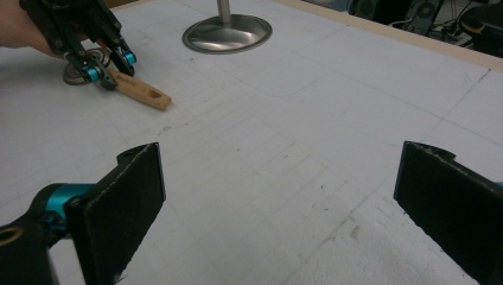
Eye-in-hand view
the wooden handle at (132, 86) est. width ... 2.2 cm
